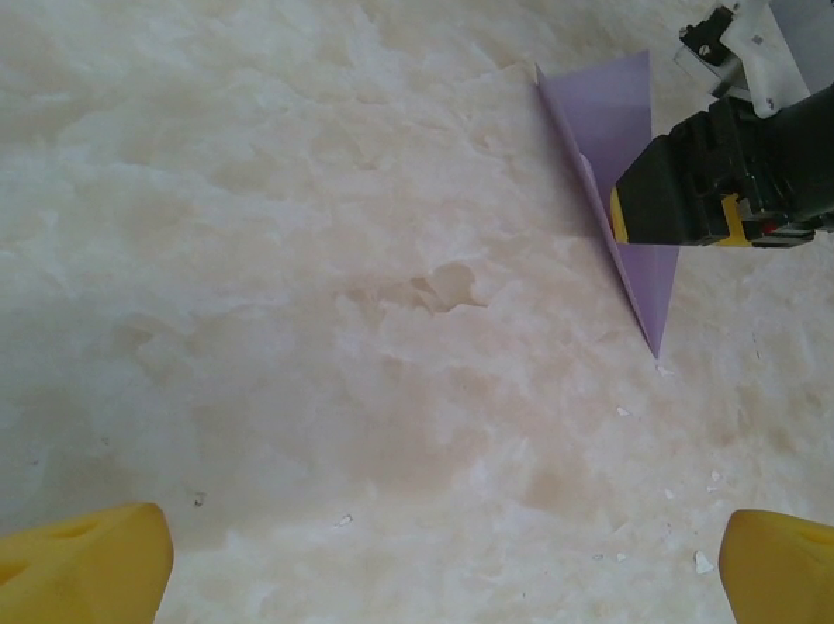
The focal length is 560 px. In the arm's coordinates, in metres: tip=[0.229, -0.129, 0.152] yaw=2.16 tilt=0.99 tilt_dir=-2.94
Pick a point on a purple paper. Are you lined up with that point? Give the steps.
Purple paper: pixel (598, 104)
Where the gripper would land if lowered straight down: (253, 560)
Error right in the picture ≈ 0.181 m
Error up in the picture ≈ 0.295 m
Picture right, in the arm's axes = (cos(yaw), sin(yaw)) = (cos(2.16), sin(2.16)) = (-0.556, 0.831)
Picture up, in the arm's axes = (-sin(yaw), cos(yaw)) = (-0.831, -0.556)
Move = error right × picture right + error up × picture up = 0.181 × (-0.556, 0.831) + 0.295 × (-0.831, -0.556) = (-0.346, -0.014) m
Goal = tip + move = (0.229, -0.129) + (-0.346, -0.014) = (-0.117, -0.143) m
Distance to move = √((-0.346)² + (-0.014)²) = 0.346 m
Lined up (within 0.02 m)? 0.346 ≥ 0.02, so no
